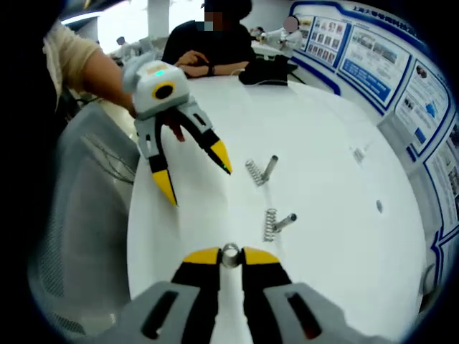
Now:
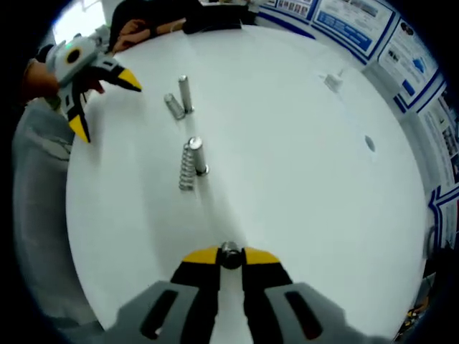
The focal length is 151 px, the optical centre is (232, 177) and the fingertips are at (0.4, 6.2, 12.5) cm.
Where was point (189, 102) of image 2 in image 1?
[270, 173]
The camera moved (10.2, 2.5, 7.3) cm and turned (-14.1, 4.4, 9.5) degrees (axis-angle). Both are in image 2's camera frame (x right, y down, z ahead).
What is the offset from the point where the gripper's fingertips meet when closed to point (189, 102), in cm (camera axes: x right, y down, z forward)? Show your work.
Match in image 1: (270, 173)
Lens distortion: too large to triangulate
Estimated depth ≈ 17.8 cm
Right of the camera ≈ -5.6 cm
Down from the camera ≈ -9.9 cm
Offset = (right, down, depth) - fingertips = (-5.6, -9.9, 17.8) - (0.4, 6.2, 12.5) = (-6.0, -16.1, 5.3) cm
Is that point where the fingertips would close? no
